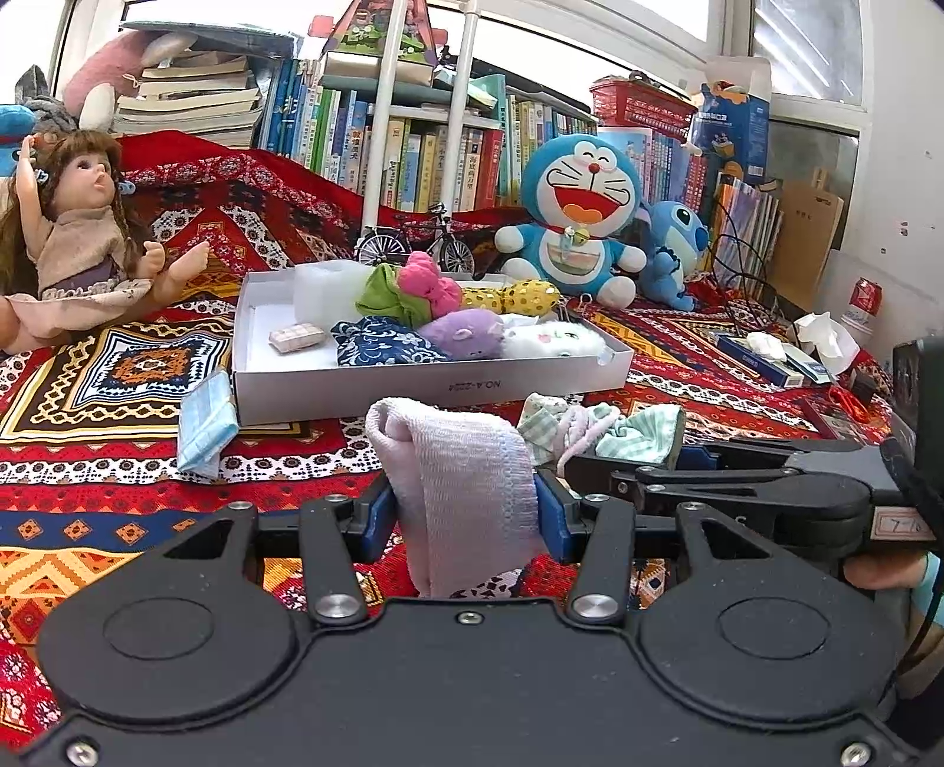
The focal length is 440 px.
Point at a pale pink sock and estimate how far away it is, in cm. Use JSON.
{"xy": [461, 472], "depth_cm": 12.0}
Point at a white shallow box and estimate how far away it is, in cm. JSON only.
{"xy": [436, 387], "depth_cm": 27.5}
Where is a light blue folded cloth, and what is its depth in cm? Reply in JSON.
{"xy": [203, 422], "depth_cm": 19.3}
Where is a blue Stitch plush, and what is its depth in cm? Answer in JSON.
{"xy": [673, 248], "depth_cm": 65.8}
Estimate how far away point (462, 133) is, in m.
0.596
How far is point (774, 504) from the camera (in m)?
0.111
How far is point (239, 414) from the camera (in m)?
0.228
